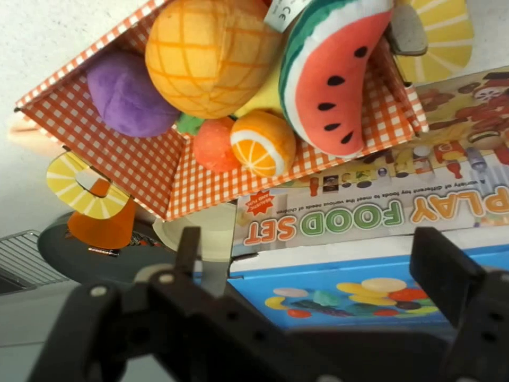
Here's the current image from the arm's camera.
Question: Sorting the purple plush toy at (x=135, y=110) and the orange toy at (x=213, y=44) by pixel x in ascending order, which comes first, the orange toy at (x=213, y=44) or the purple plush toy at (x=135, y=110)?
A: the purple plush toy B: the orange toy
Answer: A

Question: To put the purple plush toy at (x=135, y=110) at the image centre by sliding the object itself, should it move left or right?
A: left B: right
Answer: B

